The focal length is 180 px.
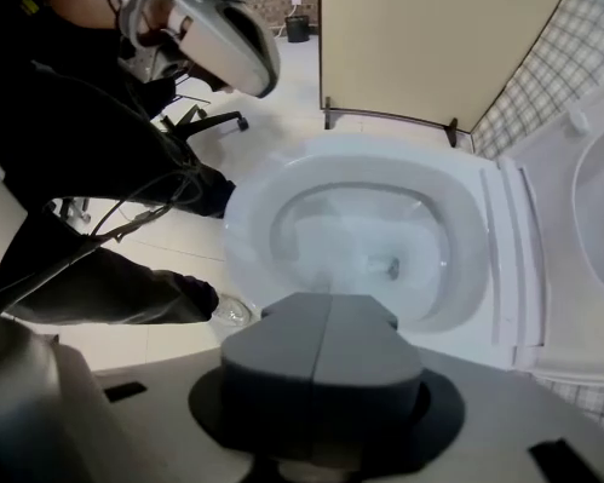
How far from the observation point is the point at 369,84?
0.662m

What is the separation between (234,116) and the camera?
83.4 cm

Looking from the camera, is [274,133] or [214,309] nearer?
[214,309]

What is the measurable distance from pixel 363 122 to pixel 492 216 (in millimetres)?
851

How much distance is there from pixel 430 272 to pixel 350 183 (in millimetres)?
262

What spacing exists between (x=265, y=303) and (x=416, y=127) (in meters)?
1.112

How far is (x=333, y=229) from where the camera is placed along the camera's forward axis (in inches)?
16.68

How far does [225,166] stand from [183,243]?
421 millimetres

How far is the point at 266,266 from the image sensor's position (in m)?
0.266

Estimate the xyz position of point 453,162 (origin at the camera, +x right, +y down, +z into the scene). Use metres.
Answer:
(0.262, -0.142, 0.243)

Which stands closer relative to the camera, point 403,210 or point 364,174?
point 364,174

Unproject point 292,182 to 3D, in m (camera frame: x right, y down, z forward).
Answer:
(-0.017, -0.100, 0.300)

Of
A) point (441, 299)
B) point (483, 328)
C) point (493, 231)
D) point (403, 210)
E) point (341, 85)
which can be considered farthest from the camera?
point (341, 85)

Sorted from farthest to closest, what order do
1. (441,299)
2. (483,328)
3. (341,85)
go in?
1. (341,85)
2. (441,299)
3. (483,328)

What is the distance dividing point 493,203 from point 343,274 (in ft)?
1.167

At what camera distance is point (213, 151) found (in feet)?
2.946

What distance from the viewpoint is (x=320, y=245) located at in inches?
16.71

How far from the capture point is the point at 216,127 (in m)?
0.948

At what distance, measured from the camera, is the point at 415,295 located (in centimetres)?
33.6

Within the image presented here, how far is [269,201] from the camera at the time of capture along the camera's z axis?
29.6cm

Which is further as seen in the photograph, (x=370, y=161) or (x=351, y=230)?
(x=351, y=230)

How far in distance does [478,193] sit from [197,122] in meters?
1.139

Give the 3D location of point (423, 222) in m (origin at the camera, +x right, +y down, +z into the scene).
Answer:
(0.275, -0.046, 0.362)
